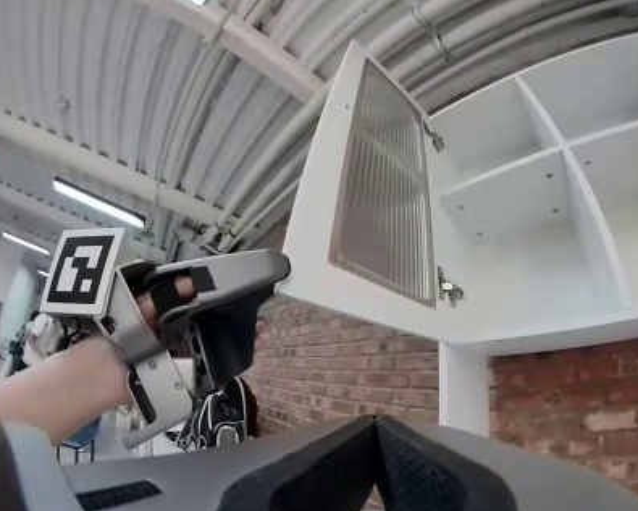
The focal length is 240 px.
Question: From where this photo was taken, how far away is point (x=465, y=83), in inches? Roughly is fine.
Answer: 40in

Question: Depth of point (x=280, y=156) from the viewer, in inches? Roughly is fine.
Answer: 68in

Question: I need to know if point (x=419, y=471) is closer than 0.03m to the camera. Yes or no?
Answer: No

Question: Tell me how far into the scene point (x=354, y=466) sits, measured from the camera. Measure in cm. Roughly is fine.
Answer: 7cm

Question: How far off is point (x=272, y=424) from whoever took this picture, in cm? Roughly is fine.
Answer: 122cm

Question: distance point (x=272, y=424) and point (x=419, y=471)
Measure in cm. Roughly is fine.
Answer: 150cm

